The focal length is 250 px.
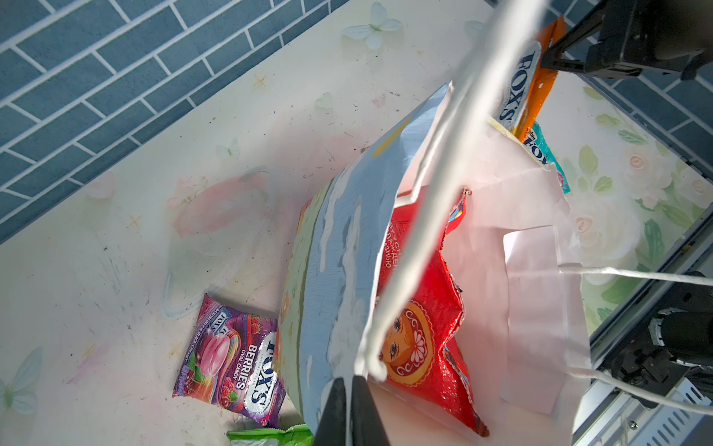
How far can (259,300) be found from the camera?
15.47 inches

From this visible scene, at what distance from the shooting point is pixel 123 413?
0.365 meters

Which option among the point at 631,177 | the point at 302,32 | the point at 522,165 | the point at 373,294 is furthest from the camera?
the point at 302,32

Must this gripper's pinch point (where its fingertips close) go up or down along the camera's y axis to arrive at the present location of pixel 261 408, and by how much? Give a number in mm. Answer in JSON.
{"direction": "down", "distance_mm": 157}

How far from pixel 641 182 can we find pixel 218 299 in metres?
0.714

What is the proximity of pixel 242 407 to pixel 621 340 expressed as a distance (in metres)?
0.537

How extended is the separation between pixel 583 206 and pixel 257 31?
64.7 centimetres

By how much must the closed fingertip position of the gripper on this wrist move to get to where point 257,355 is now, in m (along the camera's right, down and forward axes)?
(-0.123, 0.093, 0.254)

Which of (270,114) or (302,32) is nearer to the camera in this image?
(270,114)

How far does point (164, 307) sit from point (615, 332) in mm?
681

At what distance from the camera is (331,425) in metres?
0.069

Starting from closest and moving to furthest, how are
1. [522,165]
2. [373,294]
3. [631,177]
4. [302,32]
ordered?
[373,294]
[522,165]
[631,177]
[302,32]

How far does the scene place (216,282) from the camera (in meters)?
0.402

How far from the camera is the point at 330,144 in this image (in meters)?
0.451

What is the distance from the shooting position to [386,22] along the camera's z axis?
0.510 m

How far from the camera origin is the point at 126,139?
46.6 centimetres

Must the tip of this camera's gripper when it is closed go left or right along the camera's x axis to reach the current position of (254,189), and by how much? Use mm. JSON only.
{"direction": "left", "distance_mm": 160}

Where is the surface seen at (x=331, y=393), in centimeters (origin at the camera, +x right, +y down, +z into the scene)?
(-0.5, 4.7, 8.5)

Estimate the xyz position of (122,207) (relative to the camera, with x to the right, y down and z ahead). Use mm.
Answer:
(-394, -62, 439)

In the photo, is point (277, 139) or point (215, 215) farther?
point (277, 139)

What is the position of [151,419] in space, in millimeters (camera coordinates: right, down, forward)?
(-284, 237, 362)

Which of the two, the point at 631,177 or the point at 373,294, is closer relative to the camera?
the point at 373,294

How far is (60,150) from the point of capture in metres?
0.412

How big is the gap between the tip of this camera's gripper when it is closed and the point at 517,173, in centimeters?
22.9

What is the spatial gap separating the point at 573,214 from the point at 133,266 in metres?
0.728

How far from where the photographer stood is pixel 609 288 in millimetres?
379

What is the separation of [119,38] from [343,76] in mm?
343
